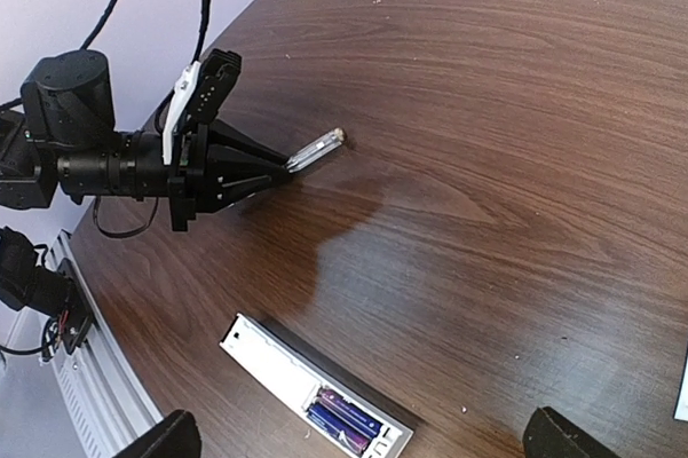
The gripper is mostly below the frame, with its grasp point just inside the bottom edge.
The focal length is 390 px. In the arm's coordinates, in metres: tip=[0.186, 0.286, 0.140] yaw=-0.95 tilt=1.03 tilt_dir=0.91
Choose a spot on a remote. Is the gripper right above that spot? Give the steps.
Remote: pixel (317, 393)
Spot straight below the gripper: (465, 437)
Error right in the picture ≈ -0.082 m
Error up in the picture ≈ 0.032 m
Picture right, in the arm's axes = (cos(yaw), sin(yaw)) = (cos(-0.95), sin(-0.95)) = (0.582, -0.813)
Picture up, in the arm's axes = (-sin(yaw), cos(yaw)) = (0.813, 0.582)
Move = error right * picture right + error up * picture up = -0.082 * (0.582, -0.813) + 0.032 * (0.813, 0.582) = (-0.022, 0.085) m
Goal = tip + move = (0.186, 0.286) + (-0.022, 0.085) = (0.164, 0.371) m
Length of the move = sqrt((-0.022)^2 + 0.085^2) = 0.088 m
Lined up (within 0.02 m)? 0.088 >= 0.02, so no
